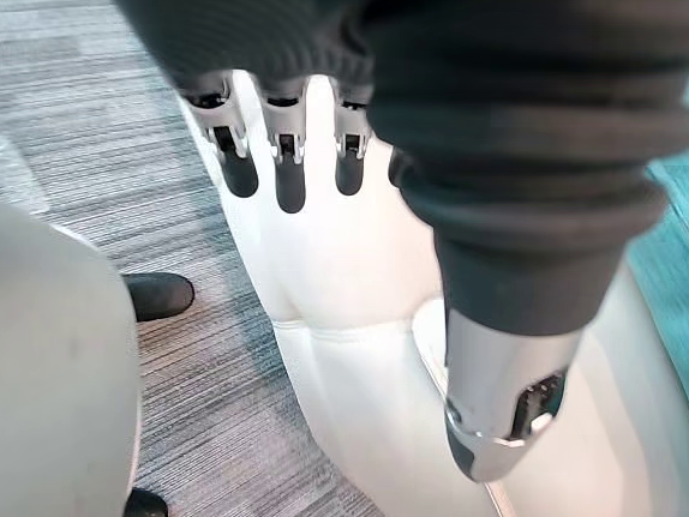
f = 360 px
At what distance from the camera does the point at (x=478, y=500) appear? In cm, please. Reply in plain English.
Seen from the camera, the point at (x=478, y=500) lies at a depth of 24.9 centimeters.
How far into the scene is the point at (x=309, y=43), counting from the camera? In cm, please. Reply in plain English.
In this image, the depth of the point at (x=309, y=43) is roughly 6.2 centimeters.
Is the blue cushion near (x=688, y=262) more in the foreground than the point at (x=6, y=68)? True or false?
true
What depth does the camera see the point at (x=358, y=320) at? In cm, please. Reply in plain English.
The depth of the point at (x=358, y=320) is 31.0 centimeters.
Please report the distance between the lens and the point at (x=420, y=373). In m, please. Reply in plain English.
The point at (x=420, y=373) is at a depth of 0.278 meters.
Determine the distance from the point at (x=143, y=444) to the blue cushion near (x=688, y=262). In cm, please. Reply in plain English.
The distance from the point at (x=143, y=444) to the blue cushion near (x=688, y=262) is 64.3 centimeters.
